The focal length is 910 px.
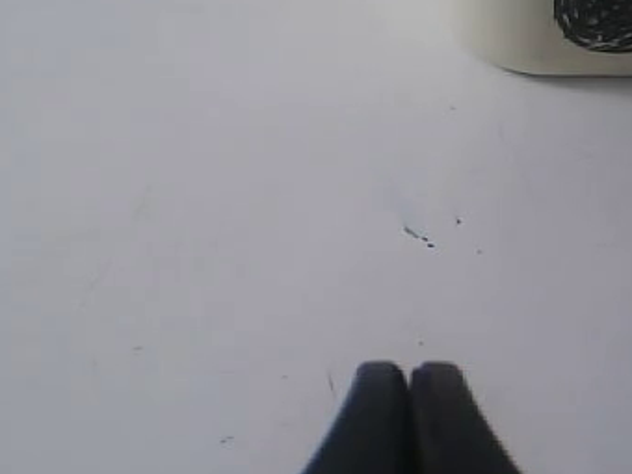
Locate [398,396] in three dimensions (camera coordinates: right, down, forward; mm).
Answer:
(9, 18, 105)

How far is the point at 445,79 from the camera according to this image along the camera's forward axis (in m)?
0.37

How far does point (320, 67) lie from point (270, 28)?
1.51 inches

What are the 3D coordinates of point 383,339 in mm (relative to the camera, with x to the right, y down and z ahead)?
(20, 30, 270)

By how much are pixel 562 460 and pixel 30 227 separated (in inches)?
7.18

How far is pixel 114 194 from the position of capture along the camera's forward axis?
0.32m

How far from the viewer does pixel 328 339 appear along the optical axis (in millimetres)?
271

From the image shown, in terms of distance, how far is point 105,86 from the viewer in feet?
1.21

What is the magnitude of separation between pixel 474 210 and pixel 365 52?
0.11m

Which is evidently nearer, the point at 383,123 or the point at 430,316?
the point at 430,316

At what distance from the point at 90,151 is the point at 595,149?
18.6 cm

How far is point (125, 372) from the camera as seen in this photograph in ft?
0.86

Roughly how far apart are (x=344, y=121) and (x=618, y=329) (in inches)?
5.24

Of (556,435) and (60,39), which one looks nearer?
(556,435)

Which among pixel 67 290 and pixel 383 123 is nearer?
pixel 67 290

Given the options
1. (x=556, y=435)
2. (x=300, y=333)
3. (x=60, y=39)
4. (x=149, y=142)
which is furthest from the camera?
(x=60, y=39)

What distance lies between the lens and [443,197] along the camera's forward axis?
1.035 ft

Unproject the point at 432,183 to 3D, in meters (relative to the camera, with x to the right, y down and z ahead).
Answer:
(0.041, -0.019, 0.321)

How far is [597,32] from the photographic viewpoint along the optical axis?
1.080 feet

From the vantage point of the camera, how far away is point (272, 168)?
0.33 metres

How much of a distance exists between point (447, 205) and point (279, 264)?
0.206ft

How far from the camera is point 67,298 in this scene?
0.935 feet

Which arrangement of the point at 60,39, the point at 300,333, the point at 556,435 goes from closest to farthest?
the point at 556,435 < the point at 300,333 < the point at 60,39
